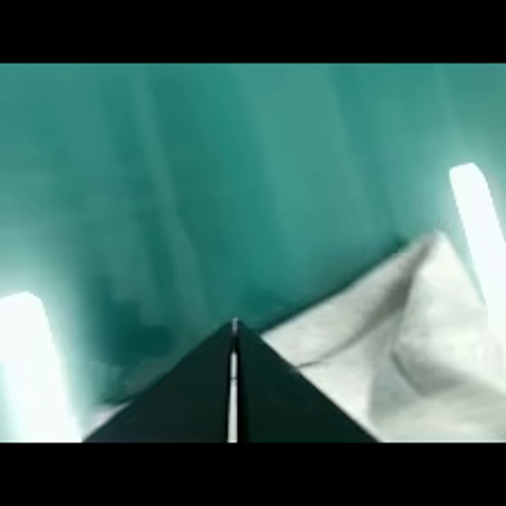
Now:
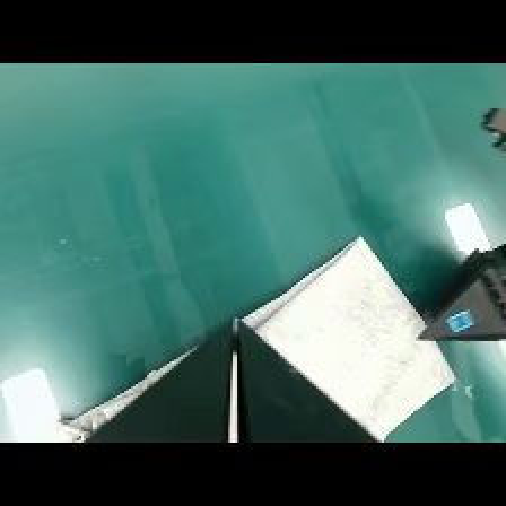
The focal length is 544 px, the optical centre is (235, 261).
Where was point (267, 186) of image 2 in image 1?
[344, 157]
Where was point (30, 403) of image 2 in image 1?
[63, 380]
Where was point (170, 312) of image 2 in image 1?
[224, 292]
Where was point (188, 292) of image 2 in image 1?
[246, 271]
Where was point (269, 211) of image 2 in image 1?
[343, 186]
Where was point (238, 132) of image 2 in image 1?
[317, 89]
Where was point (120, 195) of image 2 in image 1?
[179, 150]
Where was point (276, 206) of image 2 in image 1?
[351, 182]
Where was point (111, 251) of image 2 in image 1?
[164, 216]
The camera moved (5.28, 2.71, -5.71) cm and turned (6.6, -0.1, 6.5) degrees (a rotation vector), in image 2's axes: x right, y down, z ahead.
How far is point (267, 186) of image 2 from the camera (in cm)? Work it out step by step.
Match in image 1: (344, 157)
Lens distortion: small
Corrected for the turn = (344, 157) rotated by (-6.6, 0.1, -6.5) degrees = (334, 209)
Parallax in x = 334 - 267 = 67 px
Pixels from centre = 334 - 235 = 99 px
Depth = (focal length * move right - pixels from centre * move ahead) / parallax = (544 * 5.28 - 99 * (-5.71)) / 67 = (2872.32 - (-565.29)) / 67 = 3437.61 / 67 = 51.3 cm
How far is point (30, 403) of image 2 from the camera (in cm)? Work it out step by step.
Match in image 1: (63, 380)
Lens distortion: small
Corrected for the turn = (63, 380) rotated by (-6.6, 0.1, -6.5) degrees = (77, 467)
Parallax in y = 467 - 403 = 64 px
Pixels from centre = 467 - 261 = 206 px
Depth = (focal length * move down - pixels from centre * move ahead) / parallax = (544 * 2.71 - 206 * (-5.71)) / 64 = (1474.24 - (-1176.26)) / 64 = 2650.5 / 64 = 41.4 cm
